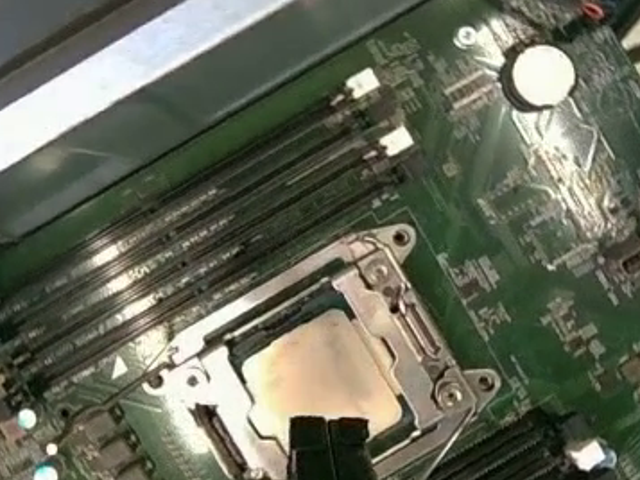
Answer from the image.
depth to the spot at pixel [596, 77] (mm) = 237
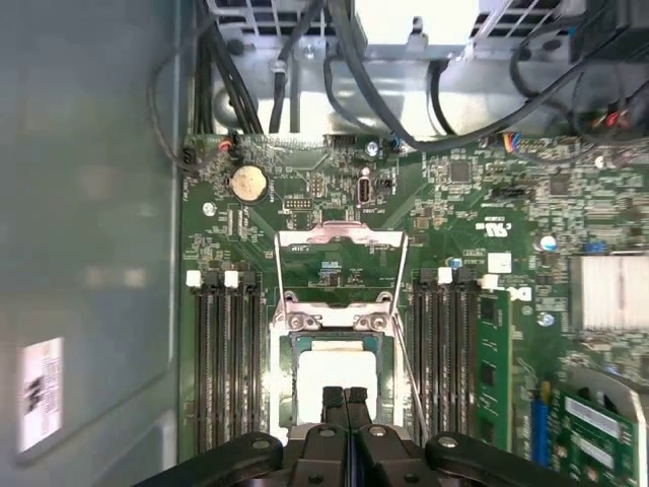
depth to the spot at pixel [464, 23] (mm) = 155
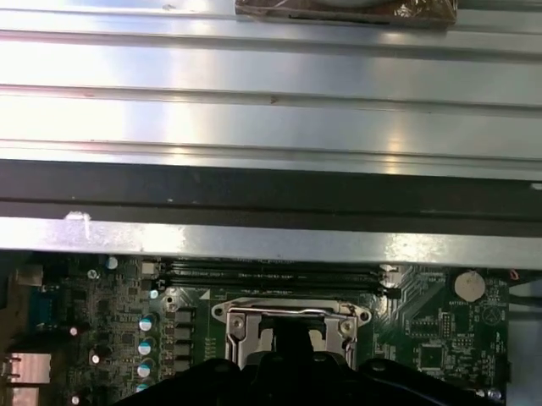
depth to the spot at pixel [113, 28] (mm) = 243
